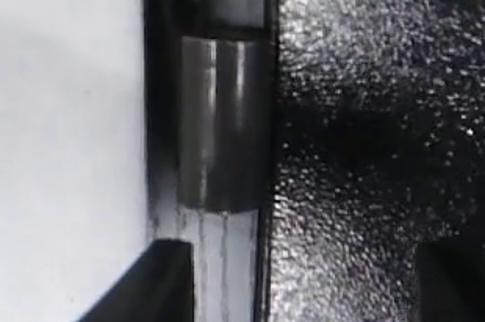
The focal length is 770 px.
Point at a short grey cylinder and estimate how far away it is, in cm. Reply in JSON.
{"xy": [221, 121], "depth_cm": 14.7}
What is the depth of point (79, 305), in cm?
15.3
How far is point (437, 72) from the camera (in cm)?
15.8
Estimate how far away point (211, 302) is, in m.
0.16
